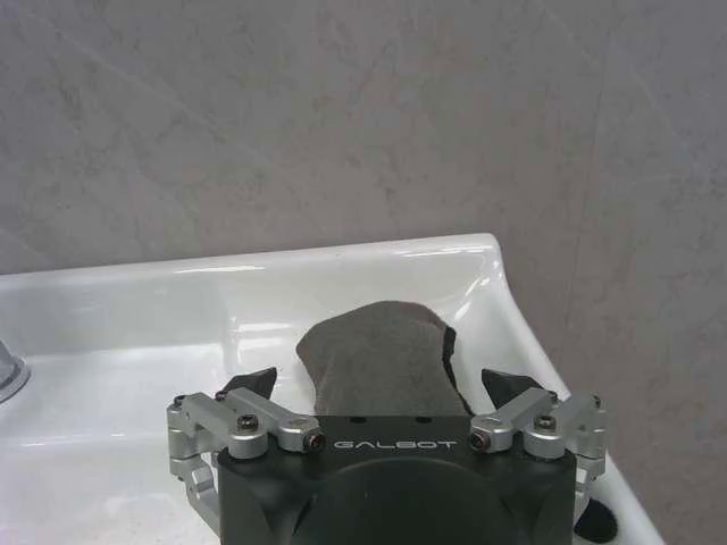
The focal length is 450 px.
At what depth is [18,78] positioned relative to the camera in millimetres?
282

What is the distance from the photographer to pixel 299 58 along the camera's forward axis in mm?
281

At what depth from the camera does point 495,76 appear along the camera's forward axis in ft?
0.952

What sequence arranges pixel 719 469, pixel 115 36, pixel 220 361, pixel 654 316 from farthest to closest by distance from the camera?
1. pixel 719 469
2. pixel 654 316
3. pixel 220 361
4. pixel 115 36

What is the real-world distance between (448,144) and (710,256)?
0.246 meters

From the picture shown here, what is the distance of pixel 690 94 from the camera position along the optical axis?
30.0 centimetres

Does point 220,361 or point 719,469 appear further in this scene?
point 719,469

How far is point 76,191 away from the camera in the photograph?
318 millimetres

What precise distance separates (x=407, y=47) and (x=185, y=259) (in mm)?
219

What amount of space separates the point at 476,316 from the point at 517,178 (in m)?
0.107

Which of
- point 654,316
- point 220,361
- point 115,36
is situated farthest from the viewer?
point 654,316

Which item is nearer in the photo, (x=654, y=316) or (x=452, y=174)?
(x=452, y=174)

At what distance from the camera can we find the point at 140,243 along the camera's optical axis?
1.111 ft

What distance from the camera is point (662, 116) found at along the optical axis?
0.306m

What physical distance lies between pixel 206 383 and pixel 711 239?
0.411m

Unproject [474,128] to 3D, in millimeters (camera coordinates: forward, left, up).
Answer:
(306, -81, 101)

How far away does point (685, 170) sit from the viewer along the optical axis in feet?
1.069

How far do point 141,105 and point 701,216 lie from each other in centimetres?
42.2

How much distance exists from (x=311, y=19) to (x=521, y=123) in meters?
0.155

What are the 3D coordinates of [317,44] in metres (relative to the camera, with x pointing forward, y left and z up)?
(0.278, 0.025, 0.145)

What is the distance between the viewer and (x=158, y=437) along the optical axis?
28.0 cm

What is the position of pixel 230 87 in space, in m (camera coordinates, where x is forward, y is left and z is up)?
(0.288, 0.083, 0.122)
